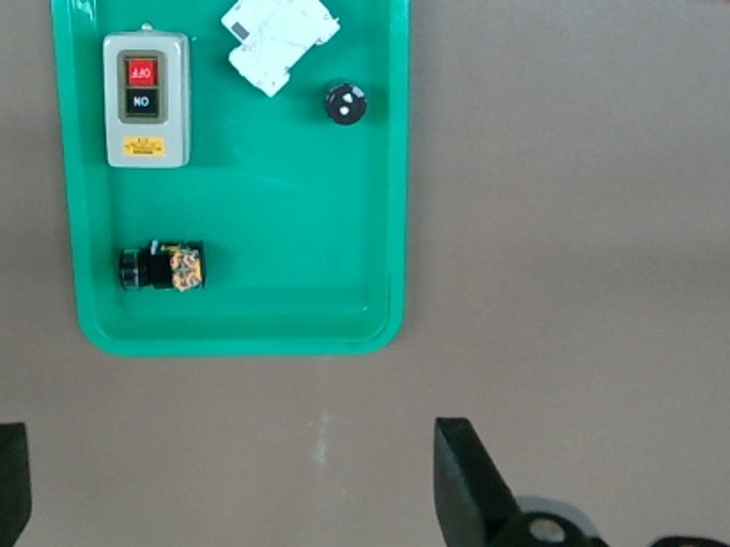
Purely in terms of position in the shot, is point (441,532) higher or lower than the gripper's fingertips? lower
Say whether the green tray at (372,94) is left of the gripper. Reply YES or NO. NO
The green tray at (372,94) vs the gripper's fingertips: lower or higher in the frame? higher
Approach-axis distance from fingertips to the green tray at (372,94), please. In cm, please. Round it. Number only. 39
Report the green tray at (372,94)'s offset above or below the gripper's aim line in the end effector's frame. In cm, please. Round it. up: 9
